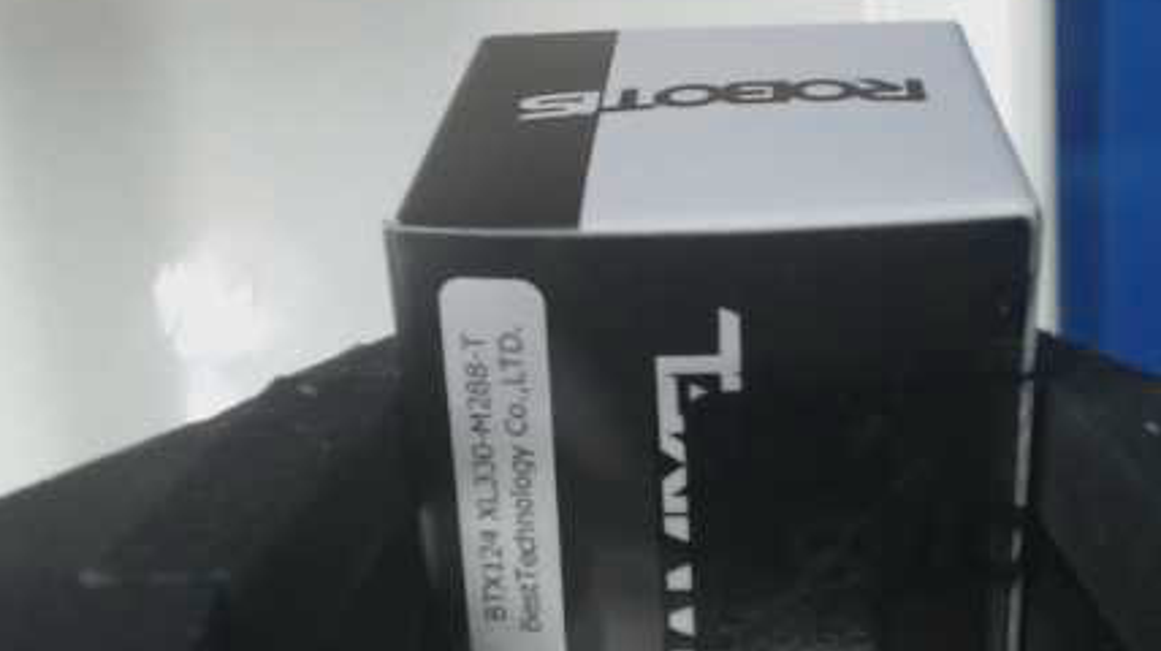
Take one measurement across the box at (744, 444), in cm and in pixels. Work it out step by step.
Physical span ≈ 4.5 cm
Edges: (416, 454), (1026, 436)
Span in the image = √((1026 − 416)² + (454 − 436)²) = 610 px
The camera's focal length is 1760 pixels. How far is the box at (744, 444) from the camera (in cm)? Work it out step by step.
Depth = focal length × physical span ÷ span in the image = 1760 × 4.5 ÷ 610 = 13.0 cm
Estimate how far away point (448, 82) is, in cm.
31.4
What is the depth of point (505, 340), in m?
0.128
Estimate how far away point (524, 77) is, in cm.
15.8
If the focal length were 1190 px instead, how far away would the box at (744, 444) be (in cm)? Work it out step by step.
Depth = focal length × physical span ÷ span in the image = 1190 × 4.5 ÷ 610 = 8.8 cm
